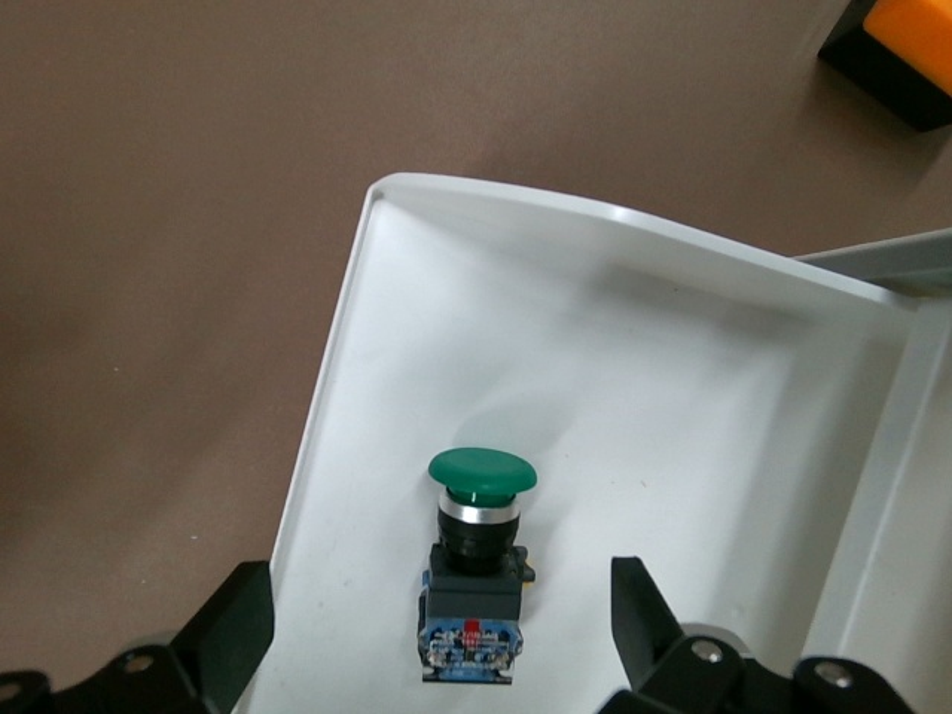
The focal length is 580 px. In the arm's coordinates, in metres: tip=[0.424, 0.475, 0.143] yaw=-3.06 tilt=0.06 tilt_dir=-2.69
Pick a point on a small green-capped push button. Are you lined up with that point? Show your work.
Small green-capped push button: pixel (479, 558)
Spot straight below the gripper: (441, 518)
Offset right in the image: about 0.013 m
Offset up in the image: about -0.015 m
Image right, in the arm's axes = (cos(yaw), sin(yaw)) = (cos(-3.06), sin(-3.06)) = (-0.997, -0.082)
Image up, in the arm's axes = (-sin(yaw), cos(yaw)) = (0.082, -0.997)
Move = offset right * image right + offset up * image up = 0.013 * (-0.997, -0.082) + (-0.015) * (0.082, -0.997) = (-0.014, 0.014) m
Target = tip + move = (0.424, 0.475) + (-0.014, 0.014) = (0.410, 0.489) m
Distance to move = sqrt((-0.014)^2 + 0.014^2) = 0.01980 m
Lined up (within 0.02 m)? 0.01980 < 0.02, so yes
